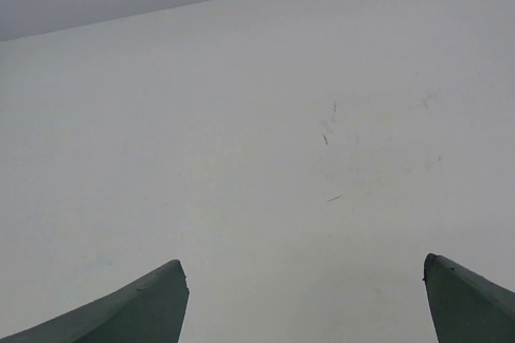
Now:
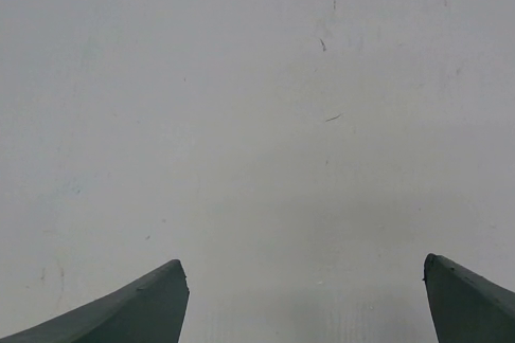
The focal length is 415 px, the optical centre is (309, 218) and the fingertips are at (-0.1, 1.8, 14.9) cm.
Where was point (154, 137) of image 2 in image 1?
[179, 216]
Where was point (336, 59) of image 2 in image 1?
[337, 151]
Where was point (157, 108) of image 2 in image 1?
[182, 193]
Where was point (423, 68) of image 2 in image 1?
[410, 156]
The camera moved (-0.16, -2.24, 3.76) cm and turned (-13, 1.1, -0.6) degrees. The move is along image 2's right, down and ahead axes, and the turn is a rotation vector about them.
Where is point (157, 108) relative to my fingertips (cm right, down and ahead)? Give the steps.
Same point in image 1: (182, 193)
Lens distortion: small
Without the rotation = (182, 193) rotated by (13, -1.1, 0.6) degrees = (169, 94)
Shift in y = 94 - 108 = -14 px
Pixels from centre = 94 - 218 = -124 px
Depth = (focal length × move down - pixels from centre × move ahead) / shift = (415 × (-2.24) - (-124) × 3.76) / (-14) = (-929.6 - (-466.24)) / (-14) = -463.36 / (-14) = 33.1 cm
Right of the camera = (x - centre x) × depth / focal length = (157 - 309) × 33.1 / 415 = -12.1 cm
Down from the camera = (y - centre y) × depth / focal length = (108 - 218) × 33.1 / 415 = -8.8 cm
Offset = (right, down, depth) - fingertips = (-12.1, -8.8, 33.1) - (-0.1, 1.8, 14.9) = (-12.0, -10.6, 18.2) cm
Is that point where the fingertips would close? no
